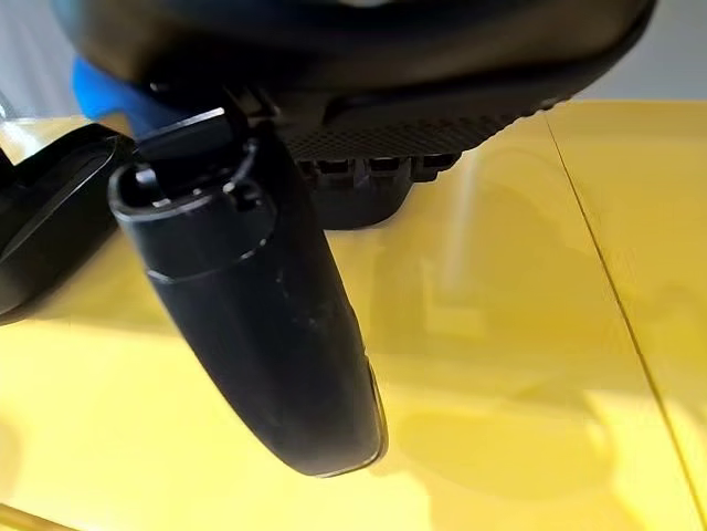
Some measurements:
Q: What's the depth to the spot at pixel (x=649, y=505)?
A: 13.8 cm
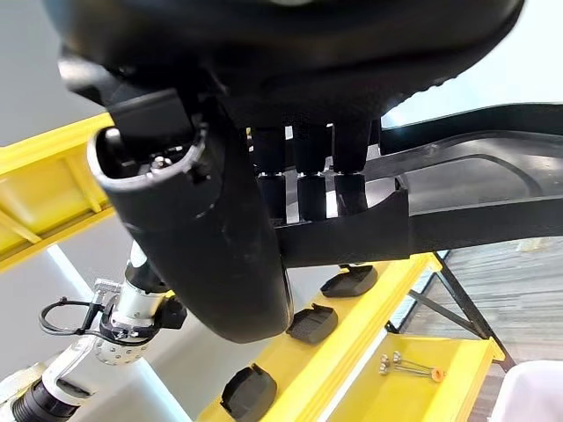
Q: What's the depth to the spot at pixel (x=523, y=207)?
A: 9.1 cm
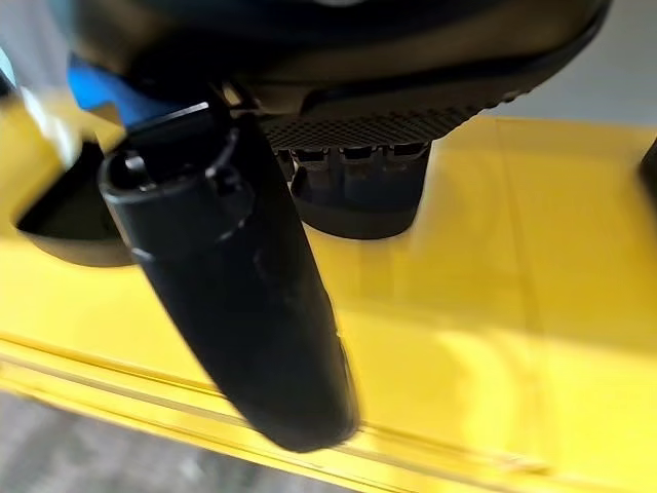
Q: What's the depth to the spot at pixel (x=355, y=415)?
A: 10.2 cm
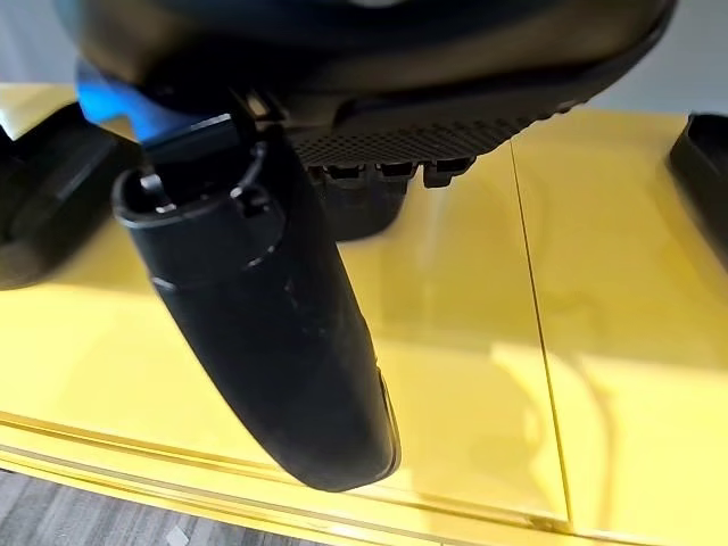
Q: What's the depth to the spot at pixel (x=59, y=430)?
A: 22.1 cm
